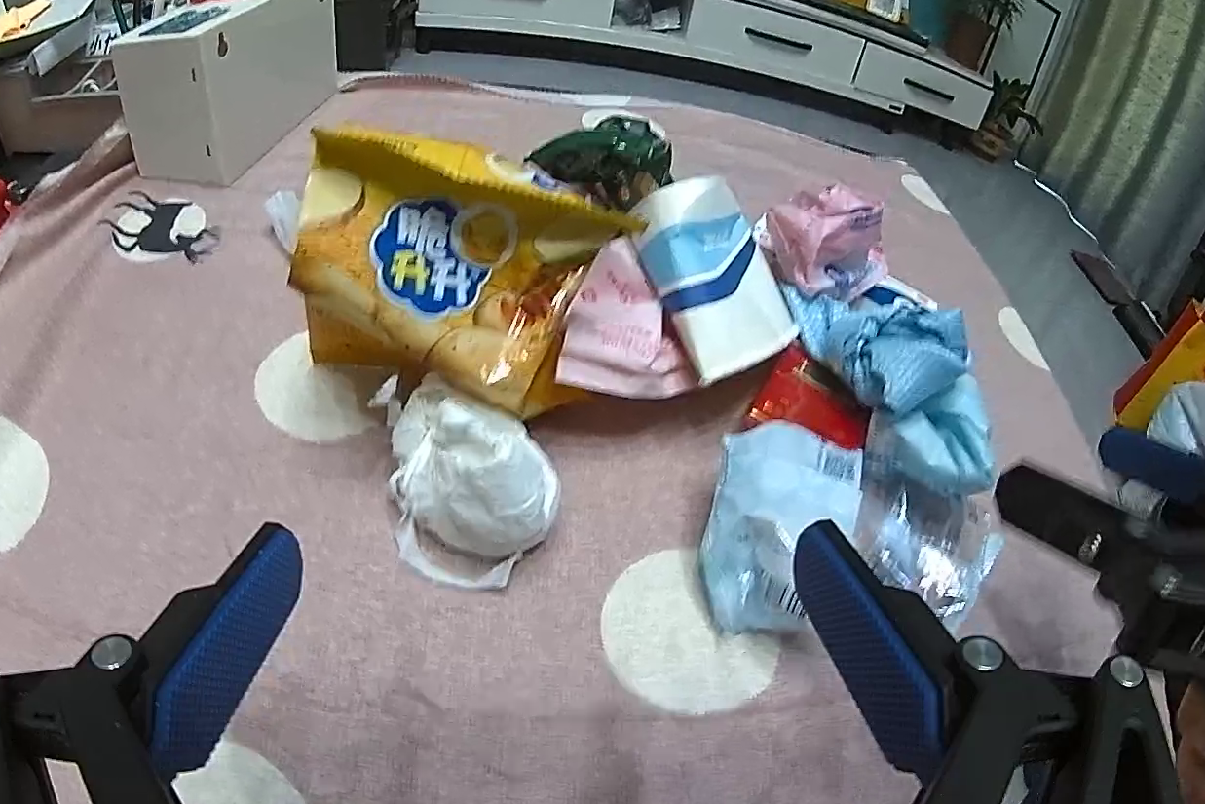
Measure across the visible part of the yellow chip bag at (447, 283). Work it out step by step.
Actual size ≈ 7.7 cm
Edge pixels: (424, 371), (484, 150)
Size in pixels = √((484 - 424)² + (371 - 150)²) = 229 px
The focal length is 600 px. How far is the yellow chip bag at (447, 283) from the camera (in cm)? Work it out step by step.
Depth = focal length × actual size / size in pixels = 600 × 7.7 / 229 = 20.2 cm
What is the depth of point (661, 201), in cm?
24.8
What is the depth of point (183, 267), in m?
0.303
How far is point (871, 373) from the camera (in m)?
0.234
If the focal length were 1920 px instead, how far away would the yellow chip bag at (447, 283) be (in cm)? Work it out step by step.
Depth = focal length × actual size / size in pixels = 1920 × 7.7 / 229 = 64.6 cm
